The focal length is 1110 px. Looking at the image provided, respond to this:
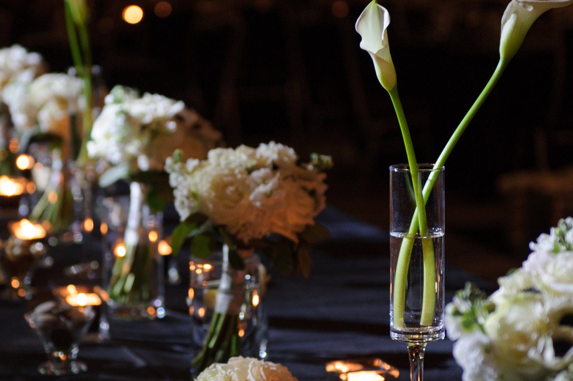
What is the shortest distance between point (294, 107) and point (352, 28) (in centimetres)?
70

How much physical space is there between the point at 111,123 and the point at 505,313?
1.26m

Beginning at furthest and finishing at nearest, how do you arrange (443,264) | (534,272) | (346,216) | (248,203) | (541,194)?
(541,194) > (346,216) > (248,203) > (443,264) > (534,272)

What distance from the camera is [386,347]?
1.99m

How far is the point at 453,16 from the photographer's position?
9.72 metres

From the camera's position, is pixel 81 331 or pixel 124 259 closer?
pixel 81 331

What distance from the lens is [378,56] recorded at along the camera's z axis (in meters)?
1.22

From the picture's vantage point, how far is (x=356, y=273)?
252 cm

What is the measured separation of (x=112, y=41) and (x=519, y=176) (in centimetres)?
456

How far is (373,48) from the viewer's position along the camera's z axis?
3.95 feet

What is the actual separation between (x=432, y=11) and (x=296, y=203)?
817cm

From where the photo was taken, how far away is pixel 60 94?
8.92 ft

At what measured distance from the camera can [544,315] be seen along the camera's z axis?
0.94 m

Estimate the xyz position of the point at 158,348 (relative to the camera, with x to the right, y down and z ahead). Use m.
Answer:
(-0.23, 0.28, 1.98)

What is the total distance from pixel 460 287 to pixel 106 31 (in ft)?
25.4

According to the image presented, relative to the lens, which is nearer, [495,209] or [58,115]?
[58,115]

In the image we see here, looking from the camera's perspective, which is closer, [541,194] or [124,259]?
[124,259]

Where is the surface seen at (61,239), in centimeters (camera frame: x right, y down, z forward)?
(-57, 12, 279)

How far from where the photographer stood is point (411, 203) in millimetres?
1302

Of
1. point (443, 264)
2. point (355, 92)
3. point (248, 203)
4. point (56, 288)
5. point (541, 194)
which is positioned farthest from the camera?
point (355, 92)

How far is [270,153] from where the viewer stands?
1670 millimetres

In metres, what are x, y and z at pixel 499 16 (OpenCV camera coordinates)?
(1.78, -1.46, 9.43)

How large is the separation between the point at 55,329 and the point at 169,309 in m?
0.47
